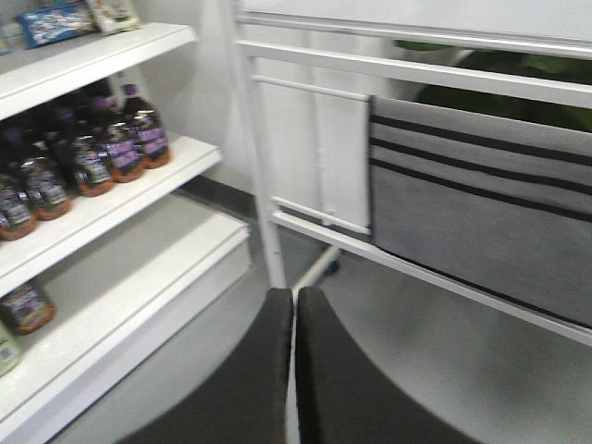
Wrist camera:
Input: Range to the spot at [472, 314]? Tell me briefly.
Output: About 1208 millimeters from the camera.
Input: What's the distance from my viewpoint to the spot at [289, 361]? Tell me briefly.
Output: It's about 87 millimeters away.
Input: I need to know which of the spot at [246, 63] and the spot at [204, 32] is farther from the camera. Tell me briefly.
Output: The spot at [204, 32] is the more distant one.
